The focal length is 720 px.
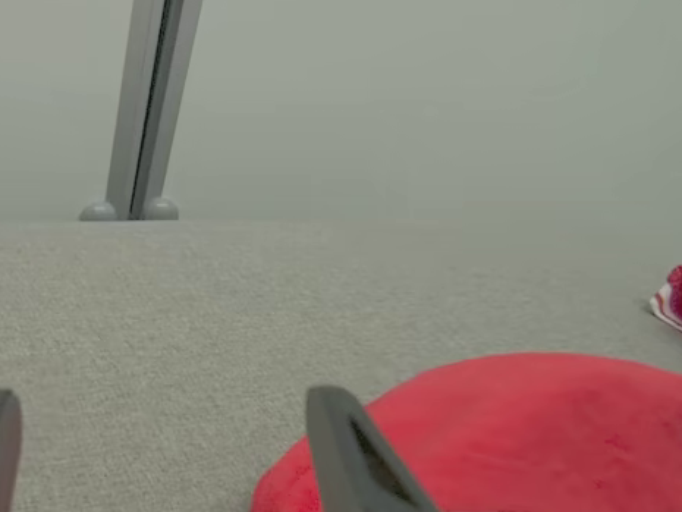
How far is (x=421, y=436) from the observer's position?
8.48 inches

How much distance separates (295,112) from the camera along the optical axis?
0.806 meters

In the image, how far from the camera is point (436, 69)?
877mm

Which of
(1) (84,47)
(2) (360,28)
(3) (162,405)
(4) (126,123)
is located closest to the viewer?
(3) (162,405)

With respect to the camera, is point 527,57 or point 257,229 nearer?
point 257,229

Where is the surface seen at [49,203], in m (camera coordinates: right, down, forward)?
(-0.289, -0.055, 0.691)

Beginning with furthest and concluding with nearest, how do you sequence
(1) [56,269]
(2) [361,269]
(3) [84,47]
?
1. (3) [84,47]
2. (2) [361,269]
3. (1) [56,269]

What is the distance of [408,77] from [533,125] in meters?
0.222

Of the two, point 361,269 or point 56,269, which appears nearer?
point 56,269

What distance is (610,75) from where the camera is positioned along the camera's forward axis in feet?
3.356

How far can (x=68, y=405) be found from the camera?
261 millimetres

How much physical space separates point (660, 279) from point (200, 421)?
0.432 m

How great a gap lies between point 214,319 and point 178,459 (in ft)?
0.347

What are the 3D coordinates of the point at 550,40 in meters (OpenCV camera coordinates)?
(0.234, -0.244, 0.939)

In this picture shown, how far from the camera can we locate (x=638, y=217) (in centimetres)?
123.0

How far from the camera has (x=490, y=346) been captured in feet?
1.340

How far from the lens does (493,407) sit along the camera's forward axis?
0.733 ft

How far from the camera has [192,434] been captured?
0.269m

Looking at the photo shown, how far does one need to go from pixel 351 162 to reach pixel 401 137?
0.216ft

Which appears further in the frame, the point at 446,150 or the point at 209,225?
the point at 446,150

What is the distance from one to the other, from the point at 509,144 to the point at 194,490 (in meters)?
0.827

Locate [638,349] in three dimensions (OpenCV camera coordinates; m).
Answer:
(0.173, 0.058, 0.466)
